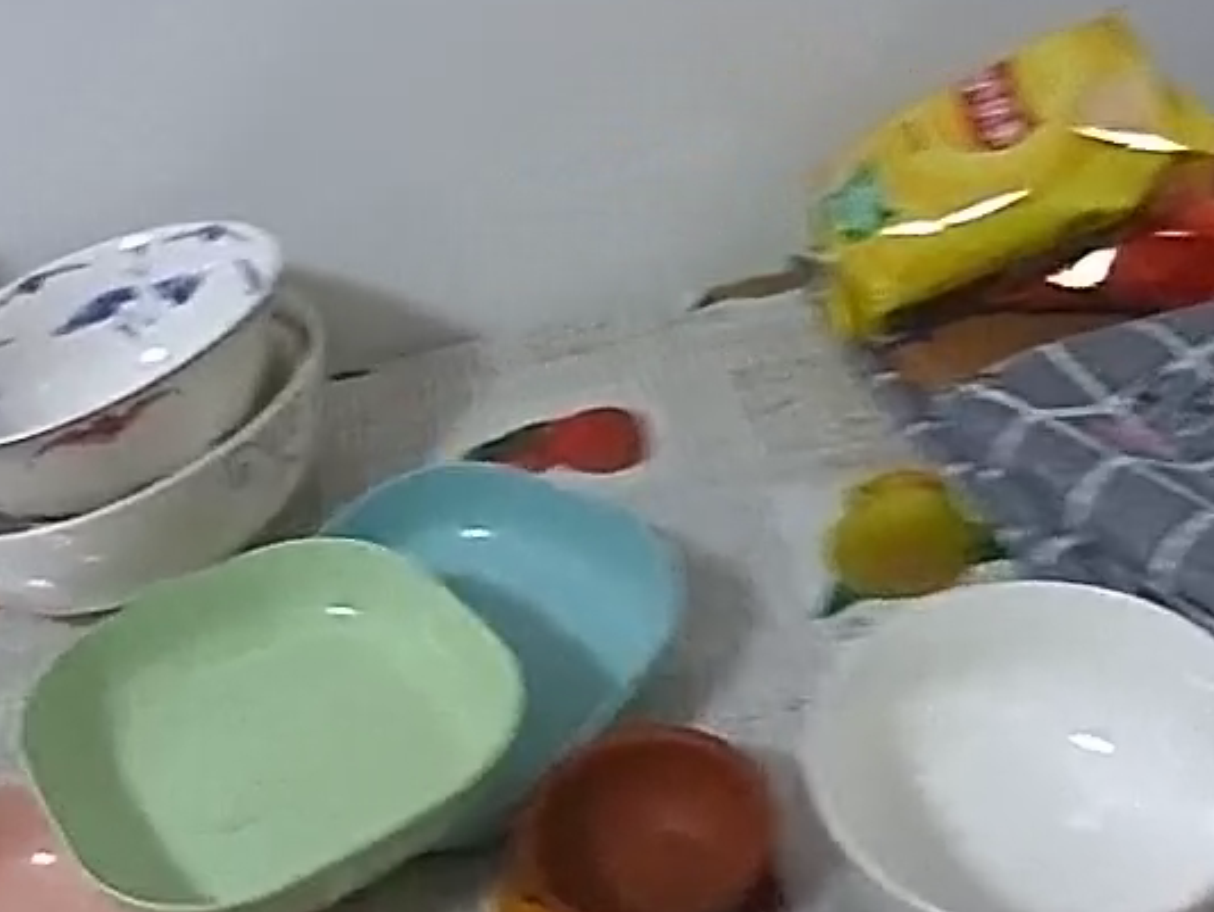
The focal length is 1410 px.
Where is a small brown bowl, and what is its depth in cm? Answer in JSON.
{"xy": [644, 840], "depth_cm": 40.3}
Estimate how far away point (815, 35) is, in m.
0.636
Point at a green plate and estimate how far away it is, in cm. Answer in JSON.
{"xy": [239, 747], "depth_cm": 41.7}
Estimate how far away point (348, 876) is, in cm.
35.3
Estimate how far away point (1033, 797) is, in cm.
38.9
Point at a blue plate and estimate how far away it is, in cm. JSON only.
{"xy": [542, 562], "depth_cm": 48.6}
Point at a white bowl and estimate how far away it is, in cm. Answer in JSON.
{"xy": [1046, 778], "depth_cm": 38.9}
